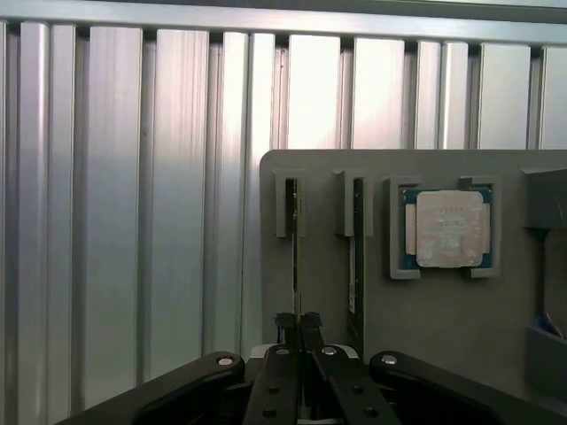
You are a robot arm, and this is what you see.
(1) Judging by the image, how wide do you think the square silver processor chip is? Measure in cm.
Solution: 4.2 cm
(2) camera to the square silver processor chip distance pls
Measure in cm.
Solution: 19.5 cm
